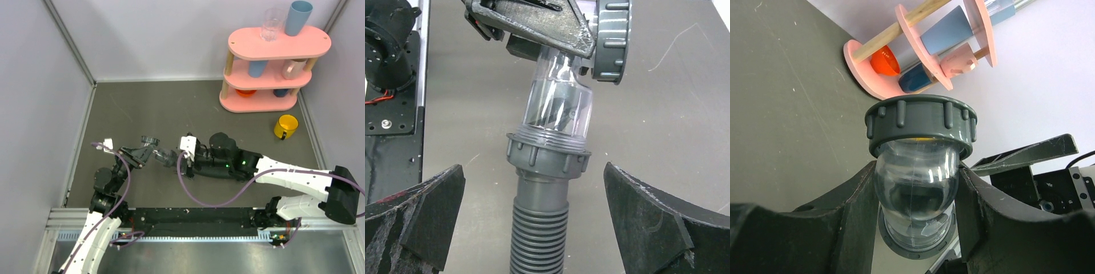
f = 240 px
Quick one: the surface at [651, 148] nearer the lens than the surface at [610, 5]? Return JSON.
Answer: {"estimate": false}
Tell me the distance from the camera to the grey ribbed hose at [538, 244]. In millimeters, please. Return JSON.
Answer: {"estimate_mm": 171}
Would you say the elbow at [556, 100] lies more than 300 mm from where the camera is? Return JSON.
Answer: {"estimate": false}
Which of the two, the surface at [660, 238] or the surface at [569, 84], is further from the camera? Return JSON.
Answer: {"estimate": "surface at [569, 84]"}
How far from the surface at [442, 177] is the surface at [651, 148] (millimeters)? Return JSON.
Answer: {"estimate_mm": 392}
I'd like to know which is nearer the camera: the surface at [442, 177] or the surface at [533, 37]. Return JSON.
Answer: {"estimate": "surface at [442, 177]"}
